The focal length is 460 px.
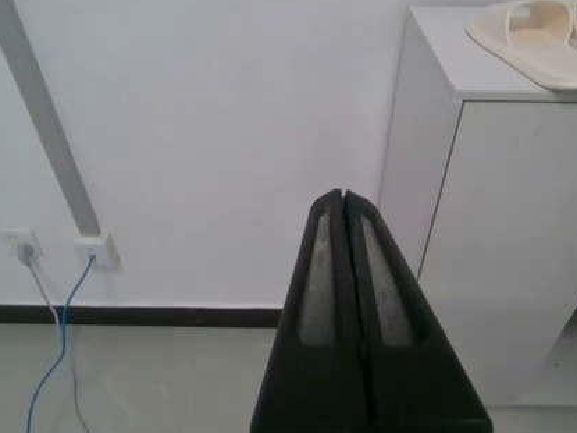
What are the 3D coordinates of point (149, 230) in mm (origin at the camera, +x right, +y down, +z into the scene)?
(-302, 31, 1011)

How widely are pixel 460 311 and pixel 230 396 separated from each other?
2.088 ft

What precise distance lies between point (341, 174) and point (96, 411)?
79.5 centimetres

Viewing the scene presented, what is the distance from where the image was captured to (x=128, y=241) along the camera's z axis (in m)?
1.034

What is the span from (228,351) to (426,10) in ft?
2.932

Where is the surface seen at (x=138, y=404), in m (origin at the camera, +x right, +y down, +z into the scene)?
(-0.355, 0.446, 1.087)

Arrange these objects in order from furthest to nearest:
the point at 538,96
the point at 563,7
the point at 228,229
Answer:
1. the point at 228,229
2. the point at 563,7
3. the point at 538,96

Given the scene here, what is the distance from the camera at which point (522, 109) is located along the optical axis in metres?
0.465

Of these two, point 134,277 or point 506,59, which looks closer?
point 506,59

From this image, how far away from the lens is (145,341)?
3.927ft

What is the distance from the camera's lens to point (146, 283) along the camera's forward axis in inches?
44.37

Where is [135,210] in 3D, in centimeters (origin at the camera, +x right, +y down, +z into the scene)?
(-32.1, -1.1, 97.5)

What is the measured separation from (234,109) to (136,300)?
1.978 ft

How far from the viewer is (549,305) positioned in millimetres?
691

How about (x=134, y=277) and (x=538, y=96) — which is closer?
(x=538, y=96)

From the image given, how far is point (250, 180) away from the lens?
91.6 centimetres

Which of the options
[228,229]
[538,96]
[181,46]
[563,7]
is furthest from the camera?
[228,229]

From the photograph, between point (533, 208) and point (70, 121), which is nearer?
point (533, 208)

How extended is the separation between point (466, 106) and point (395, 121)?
0.315 m

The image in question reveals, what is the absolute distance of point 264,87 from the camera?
0.791 meters

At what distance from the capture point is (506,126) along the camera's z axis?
18.78 inches

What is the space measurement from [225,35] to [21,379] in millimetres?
974

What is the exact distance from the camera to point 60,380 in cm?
113.3
